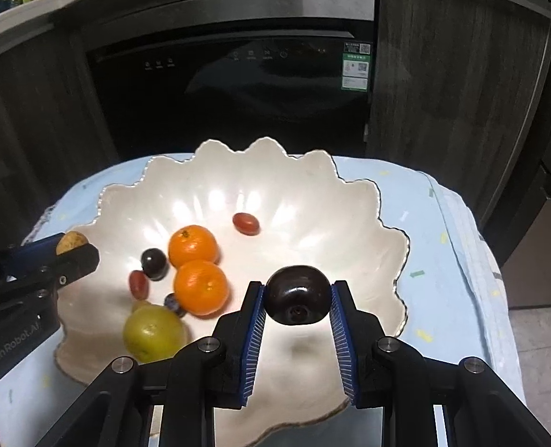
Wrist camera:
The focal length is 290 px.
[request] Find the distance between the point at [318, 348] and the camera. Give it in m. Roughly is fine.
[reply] Close to 0.19 m.
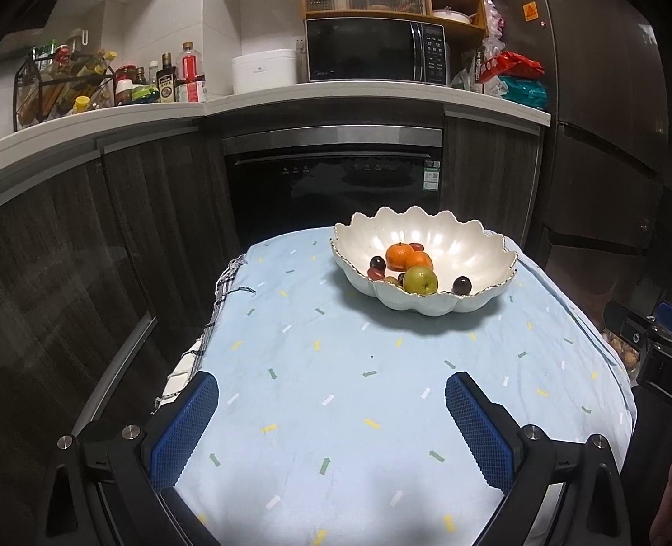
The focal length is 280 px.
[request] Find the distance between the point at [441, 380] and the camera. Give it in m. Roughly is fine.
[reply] Close to 0.26 m.
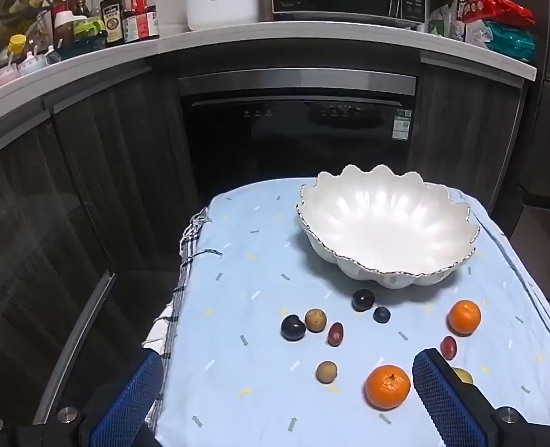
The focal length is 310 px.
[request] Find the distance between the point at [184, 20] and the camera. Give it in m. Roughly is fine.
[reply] Close to 0.83 m.
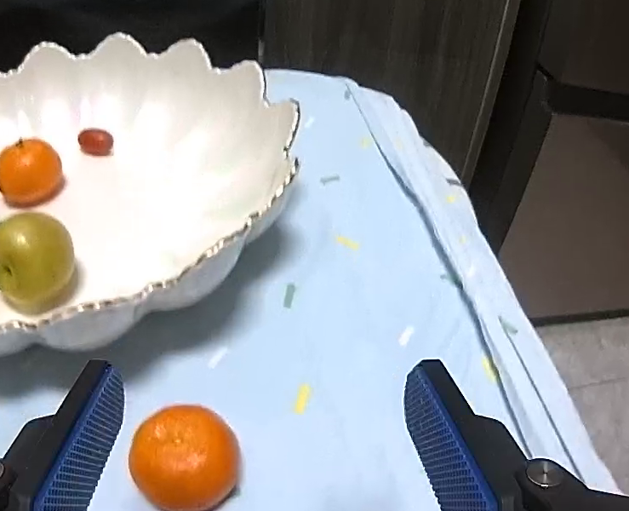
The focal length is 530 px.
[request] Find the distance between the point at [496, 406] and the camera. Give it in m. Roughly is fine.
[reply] Close to 0.24 m.
